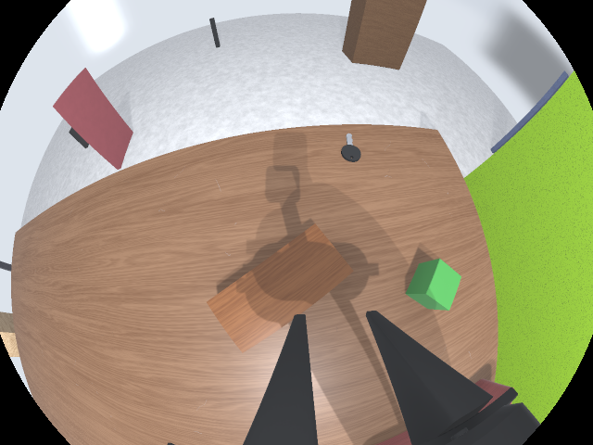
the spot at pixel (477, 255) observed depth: 19.2 cm
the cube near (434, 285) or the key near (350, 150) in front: The cube
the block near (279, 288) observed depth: 15.2 cm
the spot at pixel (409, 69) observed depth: 156.0 cm
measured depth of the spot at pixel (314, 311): 17.4 cm
